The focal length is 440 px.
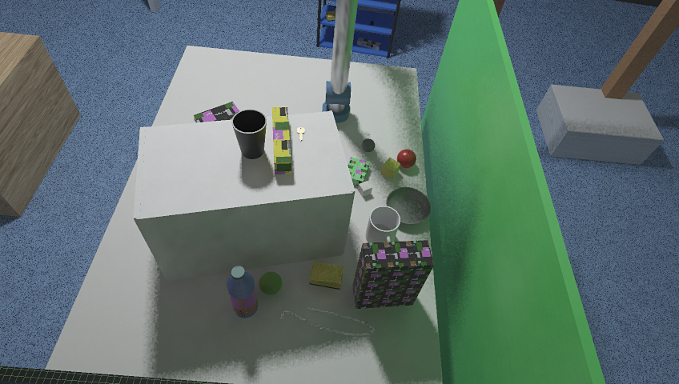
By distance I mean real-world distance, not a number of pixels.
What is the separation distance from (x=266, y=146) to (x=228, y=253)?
0.296 m

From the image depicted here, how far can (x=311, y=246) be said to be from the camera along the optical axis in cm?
121.0

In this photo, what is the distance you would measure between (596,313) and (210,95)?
2.014 m

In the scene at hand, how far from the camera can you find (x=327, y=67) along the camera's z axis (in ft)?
5.915

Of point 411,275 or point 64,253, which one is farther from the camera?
point 64,253

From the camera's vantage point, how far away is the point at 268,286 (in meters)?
1.157

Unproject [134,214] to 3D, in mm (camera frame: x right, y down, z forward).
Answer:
(-445, 50, 960)

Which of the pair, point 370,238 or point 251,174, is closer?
point 251,174

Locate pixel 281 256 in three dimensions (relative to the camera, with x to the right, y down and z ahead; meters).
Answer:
(-0.160, 0.178, 1.218)

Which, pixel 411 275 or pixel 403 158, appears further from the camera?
pixel 403 158

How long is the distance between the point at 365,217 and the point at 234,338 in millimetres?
522

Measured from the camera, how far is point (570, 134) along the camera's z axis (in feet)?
8.435

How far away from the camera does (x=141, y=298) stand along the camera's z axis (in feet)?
3.815

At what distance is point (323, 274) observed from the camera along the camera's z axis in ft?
3.967

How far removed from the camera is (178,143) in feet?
3.585

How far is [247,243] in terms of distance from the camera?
1.128 m

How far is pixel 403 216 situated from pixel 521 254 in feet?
1.616
